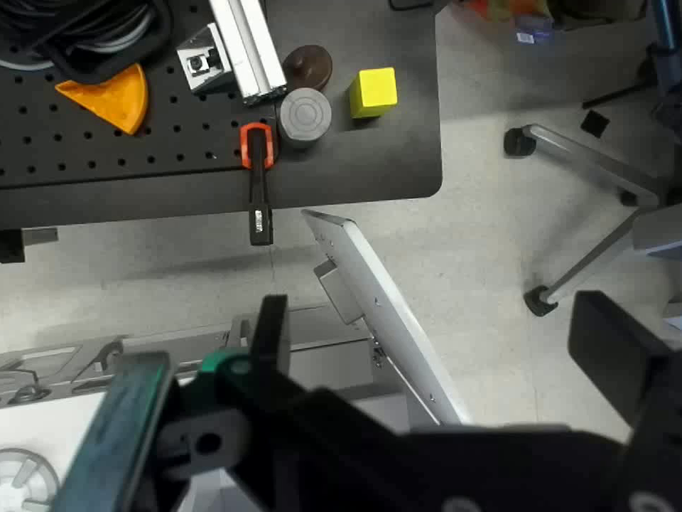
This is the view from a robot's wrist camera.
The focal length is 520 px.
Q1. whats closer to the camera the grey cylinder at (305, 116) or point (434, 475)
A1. Point (434, 475).

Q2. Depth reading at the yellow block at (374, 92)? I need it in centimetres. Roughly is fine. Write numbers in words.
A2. Forty-four centimetres.

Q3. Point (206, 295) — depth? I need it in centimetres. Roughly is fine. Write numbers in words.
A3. One hundred twenty-five centimetres.

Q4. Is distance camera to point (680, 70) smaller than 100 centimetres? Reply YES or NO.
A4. YES.

